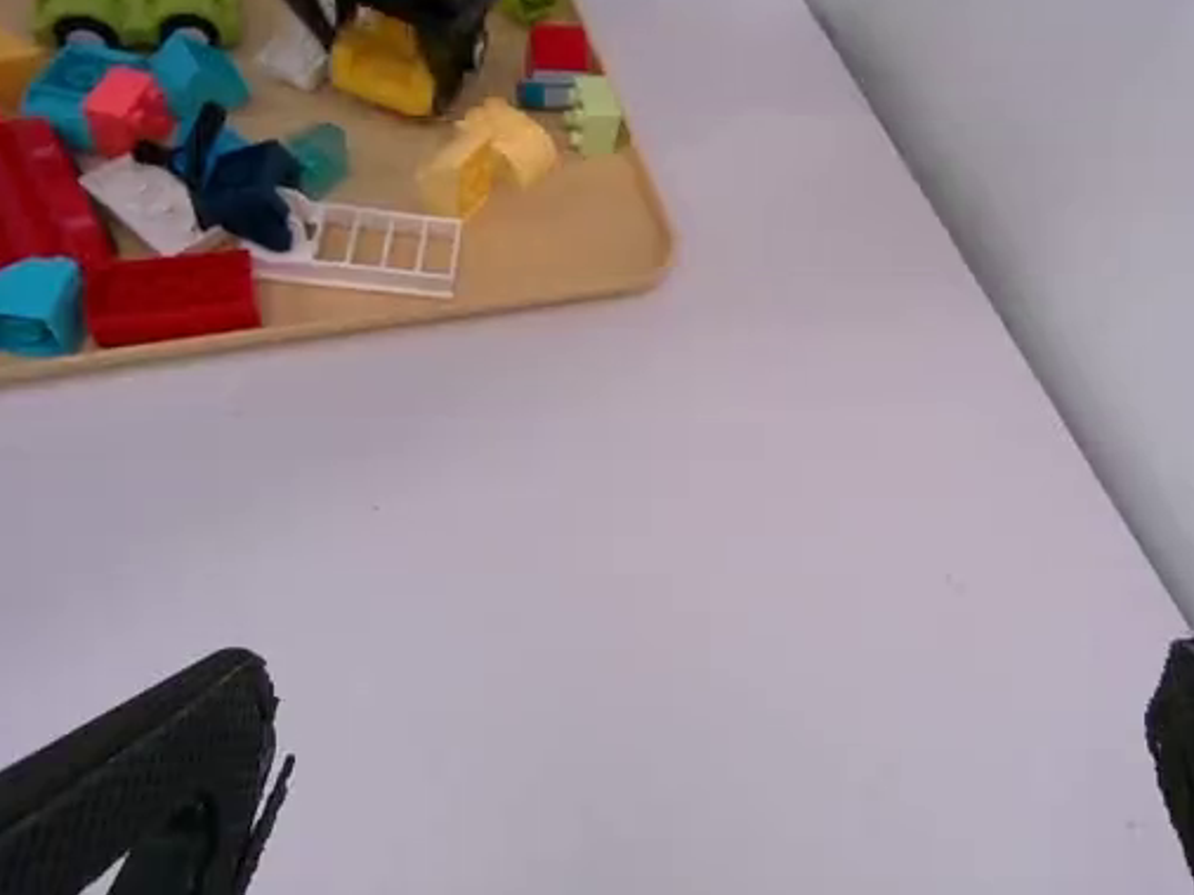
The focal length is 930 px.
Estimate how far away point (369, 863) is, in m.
0.313
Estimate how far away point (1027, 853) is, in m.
0.365
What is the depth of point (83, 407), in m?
0.380
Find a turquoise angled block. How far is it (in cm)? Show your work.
Location: (27, 308)
Edge pixels: (20, 264), (27, 356)
Size in the image = sqrt((27 - 20)**2 + (356 - 264)**2) = 92 px
Actual size ~ 3.8 cm
Depth = focal length * actual size / size in the image = 930 * 3.8 / 92 = 38.4 cm
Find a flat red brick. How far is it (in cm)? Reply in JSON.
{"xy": [175, 298], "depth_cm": 38.9}
